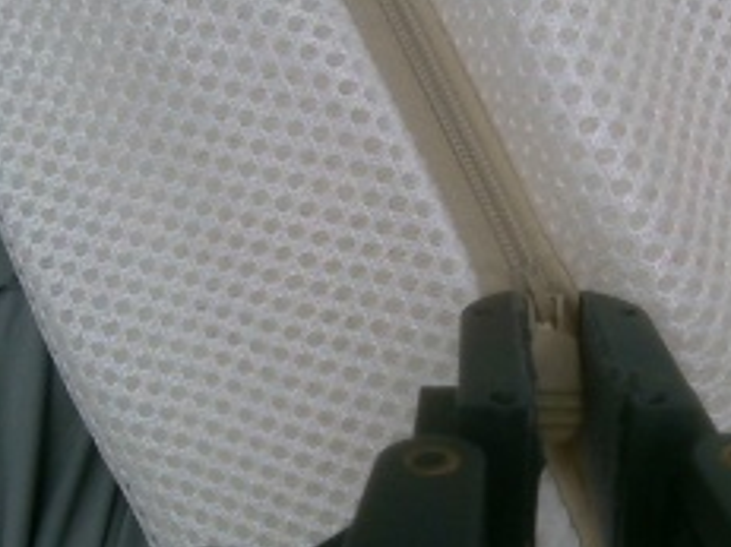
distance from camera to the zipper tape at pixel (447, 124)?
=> Estimated at 96 mm.
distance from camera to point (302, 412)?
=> Estimated at 98 mm.
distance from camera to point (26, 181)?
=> Estimated at 114 mm.
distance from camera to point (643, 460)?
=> Estimated at 68 mm.
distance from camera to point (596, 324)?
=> Estimated at 84 mm.
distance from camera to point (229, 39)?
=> Estimated at 101 mm.
